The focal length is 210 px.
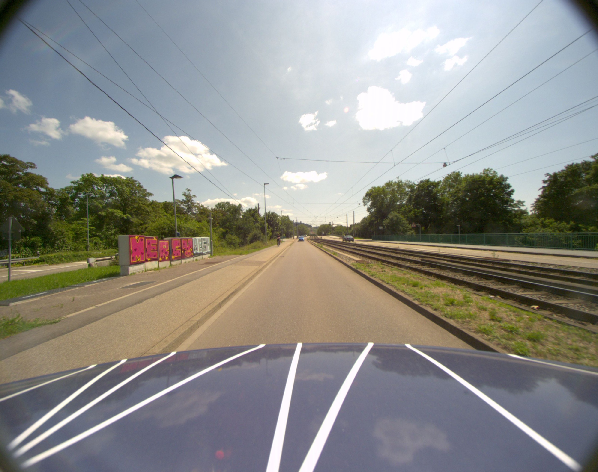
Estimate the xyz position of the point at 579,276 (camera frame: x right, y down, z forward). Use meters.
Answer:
(9.41, 1.29, 7.07)

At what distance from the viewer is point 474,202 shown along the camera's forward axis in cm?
4359

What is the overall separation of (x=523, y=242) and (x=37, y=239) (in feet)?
229

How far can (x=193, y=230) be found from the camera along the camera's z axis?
15510 mm

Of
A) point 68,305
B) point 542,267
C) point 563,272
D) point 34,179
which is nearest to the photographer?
point 68,305

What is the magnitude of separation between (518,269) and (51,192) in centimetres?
3702

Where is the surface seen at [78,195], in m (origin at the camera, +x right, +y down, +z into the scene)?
(-34.03, -6.52, 32.23)

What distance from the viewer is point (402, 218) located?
5109 cm

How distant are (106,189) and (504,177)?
242 ft

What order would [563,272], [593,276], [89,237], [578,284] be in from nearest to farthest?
[578,284], [593,276], [563,272], [89,237]

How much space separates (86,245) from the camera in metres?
27.7

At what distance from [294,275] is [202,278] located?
3.55m

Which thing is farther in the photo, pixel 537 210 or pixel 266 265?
pixel 537 210

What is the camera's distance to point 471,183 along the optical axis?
1751 inches

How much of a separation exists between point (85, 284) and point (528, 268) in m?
16.4

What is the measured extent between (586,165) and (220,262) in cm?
6759

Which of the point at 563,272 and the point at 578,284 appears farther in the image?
the point at 563,272

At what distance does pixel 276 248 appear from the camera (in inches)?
984

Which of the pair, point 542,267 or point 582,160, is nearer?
point 542,267

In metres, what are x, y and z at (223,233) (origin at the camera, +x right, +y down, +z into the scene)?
(-16.88, -1.04, 46.35)

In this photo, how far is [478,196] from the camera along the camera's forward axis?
4377cm

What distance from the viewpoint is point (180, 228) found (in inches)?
609

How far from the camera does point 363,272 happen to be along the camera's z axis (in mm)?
8149
